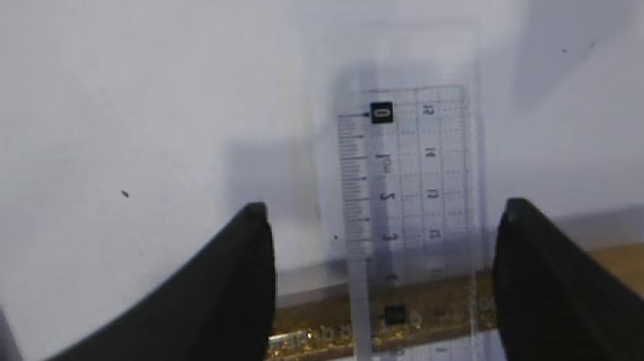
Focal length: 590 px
The fingertips would come level with the ruler at (412, 230) after a forward move of 2.7 centimetres.
Relative to where the jaws point in the wrist view, the ruler at (412, 230) is 2.4 centimetres down.
Measured left/right from the fingertips, the ruler at (412, 230) sits 0.8 centimetres right.
